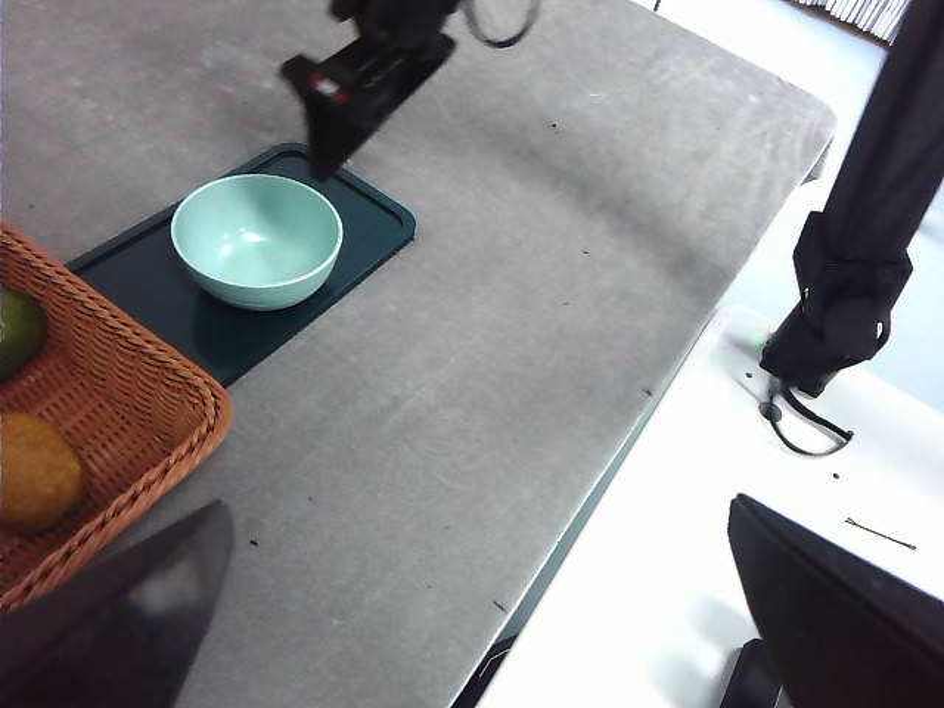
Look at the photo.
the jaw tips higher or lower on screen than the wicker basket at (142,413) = Lower.
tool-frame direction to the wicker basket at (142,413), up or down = Down.
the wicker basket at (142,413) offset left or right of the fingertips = Left by 225mm.
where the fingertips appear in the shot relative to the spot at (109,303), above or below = Below.
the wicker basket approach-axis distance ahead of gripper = 296mm.
